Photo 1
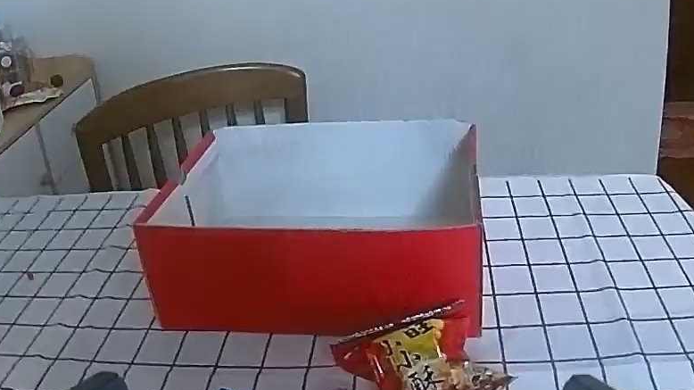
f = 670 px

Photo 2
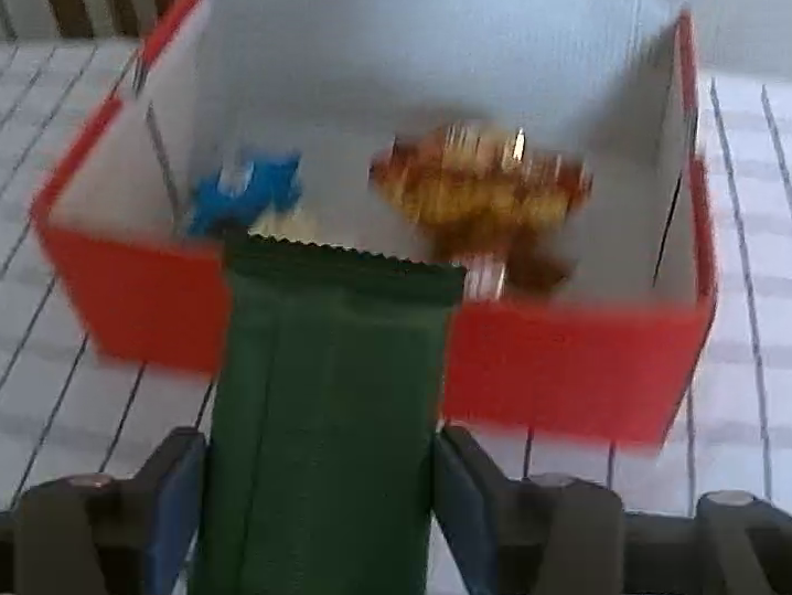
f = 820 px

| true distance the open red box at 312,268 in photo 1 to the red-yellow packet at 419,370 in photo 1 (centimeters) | 13.0 |
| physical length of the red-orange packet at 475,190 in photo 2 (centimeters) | 10.5 |
